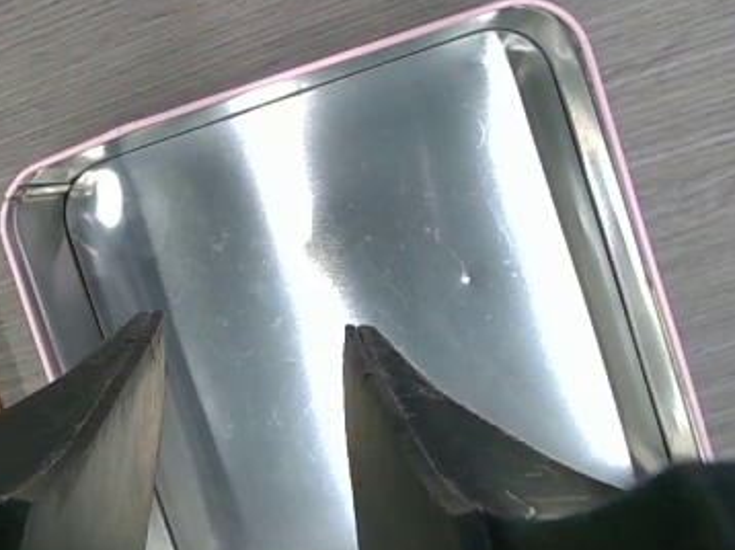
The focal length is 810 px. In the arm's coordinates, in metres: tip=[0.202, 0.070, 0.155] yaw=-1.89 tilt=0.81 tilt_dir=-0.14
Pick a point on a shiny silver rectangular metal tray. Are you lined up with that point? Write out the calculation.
Shiny silver rectangular metal tray: at (419, 183)
Going straight down, the gripper lands at: (329, 262)
Error right in the picture ≈ 0.031 m
Error up in the picture ≈ 0.028 m
Picture right, in the arm's axes = (cos(yaw), sin(yaw)) = (cos(-1.89), sin(-1.89)) = (-0.314, -0.949)
Picture up, in the arm's axes = (-sin(yaw), cos(yaw)) = (0.949, -0.314)
Move = error right * picture right + error up * picture up = 0.031 * (-0.314, -0.949) + 0.028 * (0.949, -0.314) = (0.017, -0.038) m
New position = tip + move = (0.202, 0.070) + (0.017, -0.038) = (0.219, 0.032) m
Distance to move = sqrt(0.017^2 + (-0.038)^2) = 0.042 m
Lined up (within 0.02 m)? 0.042 >= 0.02, so no
